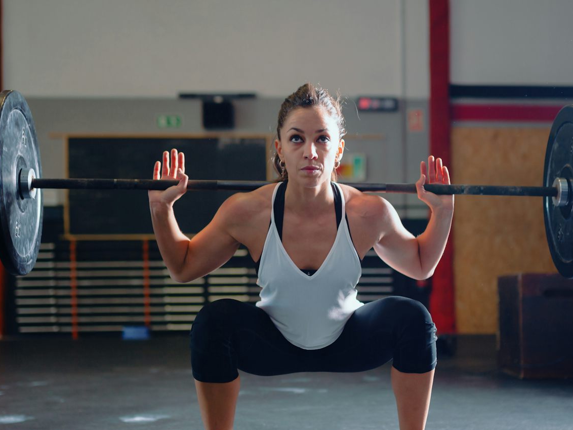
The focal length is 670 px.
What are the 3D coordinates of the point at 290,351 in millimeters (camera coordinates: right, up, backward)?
(9, -336, -1635)

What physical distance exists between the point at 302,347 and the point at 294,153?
48 cm

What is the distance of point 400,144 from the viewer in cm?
532

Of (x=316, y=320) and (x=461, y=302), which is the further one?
(x=461, y=302)

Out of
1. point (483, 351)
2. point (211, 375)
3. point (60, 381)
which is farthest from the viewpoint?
point (483, 351)

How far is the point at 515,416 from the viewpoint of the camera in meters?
2.39

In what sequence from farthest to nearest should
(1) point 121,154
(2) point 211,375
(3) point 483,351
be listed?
(1) point 121,154
(3) point 483,351
(2) point 211,375

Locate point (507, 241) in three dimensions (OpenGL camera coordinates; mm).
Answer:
(1764, -211, -5339)

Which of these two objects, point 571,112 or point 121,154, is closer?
point 571,112

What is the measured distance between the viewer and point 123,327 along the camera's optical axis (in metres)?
5.13

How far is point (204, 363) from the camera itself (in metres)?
1.59

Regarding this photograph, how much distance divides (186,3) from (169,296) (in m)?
2.27

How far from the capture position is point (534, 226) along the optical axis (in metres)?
5.34

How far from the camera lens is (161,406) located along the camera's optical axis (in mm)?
2627

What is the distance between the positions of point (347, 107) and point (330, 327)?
3803mm

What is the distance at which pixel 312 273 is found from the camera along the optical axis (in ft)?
5.44

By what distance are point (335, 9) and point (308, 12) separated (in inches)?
8.5

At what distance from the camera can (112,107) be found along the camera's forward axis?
5.22 metres

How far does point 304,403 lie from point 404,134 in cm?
311

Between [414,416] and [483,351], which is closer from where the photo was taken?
[414,416]

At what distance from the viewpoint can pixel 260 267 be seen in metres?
1.70

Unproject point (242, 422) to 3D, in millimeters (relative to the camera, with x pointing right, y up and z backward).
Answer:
(-156, -731, -2336)

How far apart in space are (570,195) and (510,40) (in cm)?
410
